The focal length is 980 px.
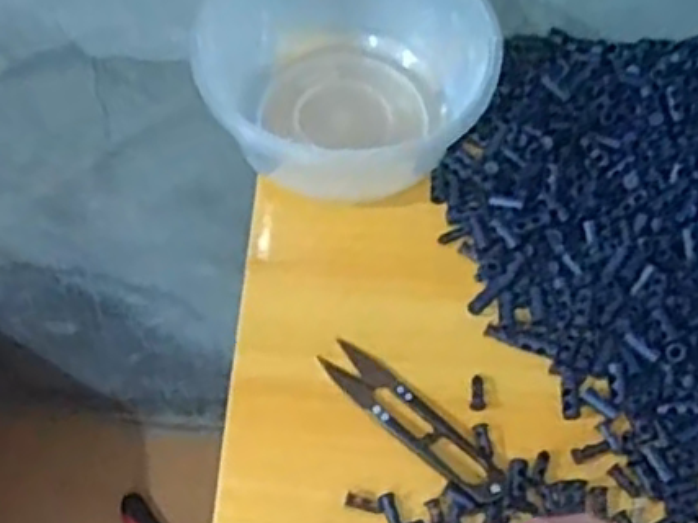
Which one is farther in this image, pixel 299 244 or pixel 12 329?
pixel 12 329

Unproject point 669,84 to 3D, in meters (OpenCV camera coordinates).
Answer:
(0.164, -0.089, 0.523)

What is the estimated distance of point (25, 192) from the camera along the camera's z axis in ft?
2.309

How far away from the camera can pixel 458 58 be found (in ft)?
1.658

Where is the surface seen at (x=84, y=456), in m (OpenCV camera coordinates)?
(-0.261, 0.192, 0.943)

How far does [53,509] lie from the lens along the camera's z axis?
0.916 m

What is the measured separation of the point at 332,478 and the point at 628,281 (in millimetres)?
169

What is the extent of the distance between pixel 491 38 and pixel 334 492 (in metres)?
0.230

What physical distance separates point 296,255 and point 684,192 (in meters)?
0.193

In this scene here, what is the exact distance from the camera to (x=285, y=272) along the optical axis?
47.6 centimetres

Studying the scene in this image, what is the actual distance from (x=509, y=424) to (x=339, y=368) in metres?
0.080

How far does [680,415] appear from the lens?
430mm

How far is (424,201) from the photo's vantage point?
50.3 cm

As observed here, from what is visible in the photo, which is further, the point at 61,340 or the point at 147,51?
the point at 61,340

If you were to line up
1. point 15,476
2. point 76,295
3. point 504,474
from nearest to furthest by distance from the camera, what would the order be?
1. point 504,474
2. point 76,295
3. point 15,476

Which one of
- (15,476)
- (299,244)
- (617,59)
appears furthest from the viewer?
(15,476)

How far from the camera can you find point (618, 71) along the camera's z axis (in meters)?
0.532

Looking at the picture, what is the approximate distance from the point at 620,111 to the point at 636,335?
0.128 meters

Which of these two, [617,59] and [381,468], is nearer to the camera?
[381,468]

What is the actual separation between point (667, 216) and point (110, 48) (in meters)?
0.330

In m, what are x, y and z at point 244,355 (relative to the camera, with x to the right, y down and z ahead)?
(-0.048, 0.044, 0.448)

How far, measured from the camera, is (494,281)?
1.538 feet

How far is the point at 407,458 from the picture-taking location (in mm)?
419
